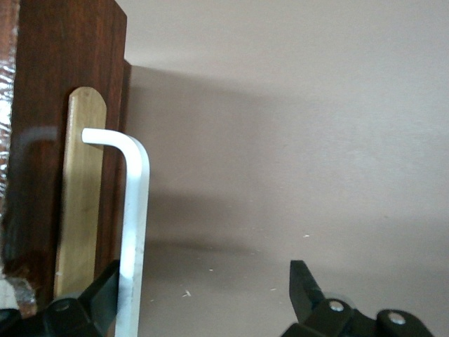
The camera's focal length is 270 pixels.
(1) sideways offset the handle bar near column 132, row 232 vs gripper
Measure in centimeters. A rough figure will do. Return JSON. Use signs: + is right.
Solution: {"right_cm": -4}
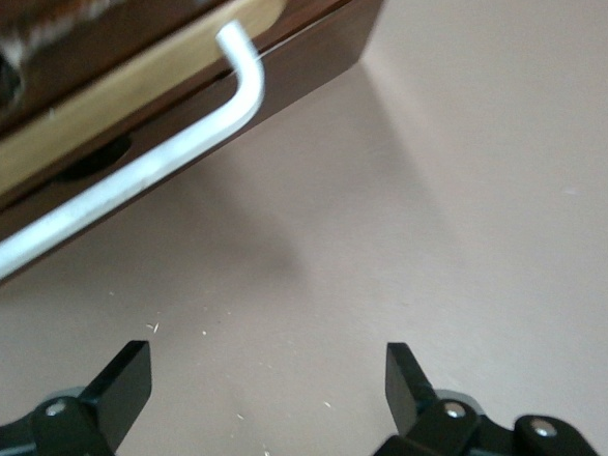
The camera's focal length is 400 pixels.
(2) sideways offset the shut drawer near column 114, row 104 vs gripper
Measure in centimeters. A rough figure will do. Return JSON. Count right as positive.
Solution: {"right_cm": -5}
